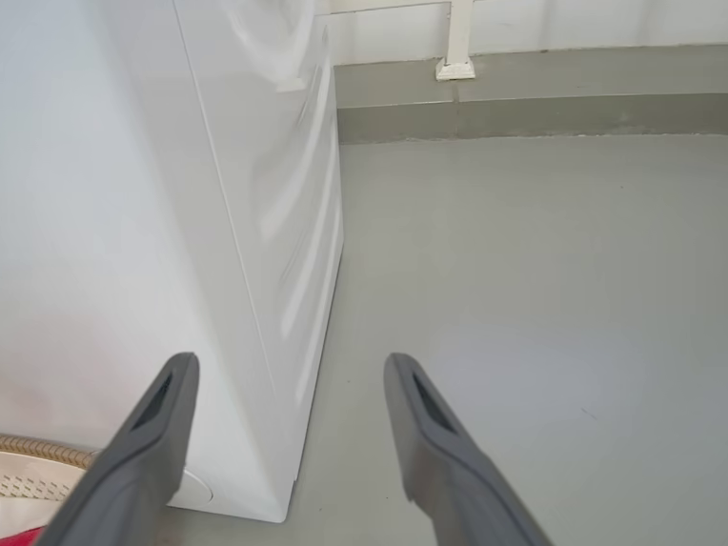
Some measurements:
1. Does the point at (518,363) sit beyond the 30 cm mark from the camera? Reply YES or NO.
YES.
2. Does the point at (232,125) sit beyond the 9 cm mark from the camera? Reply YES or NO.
YES.
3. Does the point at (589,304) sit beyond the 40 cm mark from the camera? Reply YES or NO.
YES.
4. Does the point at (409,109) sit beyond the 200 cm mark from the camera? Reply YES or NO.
NO.
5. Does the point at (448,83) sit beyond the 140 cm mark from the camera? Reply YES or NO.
NO.
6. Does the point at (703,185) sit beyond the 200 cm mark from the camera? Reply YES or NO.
NO.
